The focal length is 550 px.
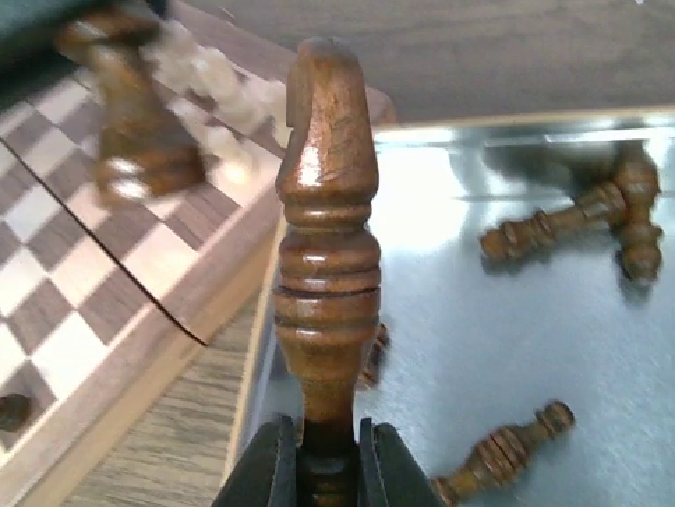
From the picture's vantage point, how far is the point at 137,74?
0.242 feet

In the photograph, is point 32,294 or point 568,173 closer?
point 568,173

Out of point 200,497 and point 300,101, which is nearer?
point 300,101

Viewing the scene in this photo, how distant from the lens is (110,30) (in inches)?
2.79

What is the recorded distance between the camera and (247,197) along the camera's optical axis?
0.255m

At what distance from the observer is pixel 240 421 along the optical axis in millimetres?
170

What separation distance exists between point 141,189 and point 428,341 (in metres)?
0.172

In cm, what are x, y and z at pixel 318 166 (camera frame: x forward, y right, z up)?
(7.8, -0.3, 1.2)

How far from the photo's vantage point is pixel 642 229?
0.204m

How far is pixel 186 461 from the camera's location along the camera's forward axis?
0.748 feet

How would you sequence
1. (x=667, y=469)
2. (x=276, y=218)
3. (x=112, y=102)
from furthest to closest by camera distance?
(x=276, y=218), (x=667, y=469), (x=112, y=102)

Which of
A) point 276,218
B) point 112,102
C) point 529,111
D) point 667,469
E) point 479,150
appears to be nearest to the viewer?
point 112,102

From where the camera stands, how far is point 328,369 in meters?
0.083

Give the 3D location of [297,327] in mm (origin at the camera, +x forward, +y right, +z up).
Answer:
(82, -6, -11)

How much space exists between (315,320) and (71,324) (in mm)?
207

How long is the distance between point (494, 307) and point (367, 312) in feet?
0.507

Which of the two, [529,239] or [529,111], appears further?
[529,111]

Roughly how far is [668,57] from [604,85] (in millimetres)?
31

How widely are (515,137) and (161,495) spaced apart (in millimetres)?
203

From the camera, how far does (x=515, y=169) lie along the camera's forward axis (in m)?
0.226

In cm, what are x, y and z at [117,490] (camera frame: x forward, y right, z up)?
(23.0, -9.5, -10.3)

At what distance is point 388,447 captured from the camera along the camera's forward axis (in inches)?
3.17

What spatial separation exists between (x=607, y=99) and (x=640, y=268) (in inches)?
3.81
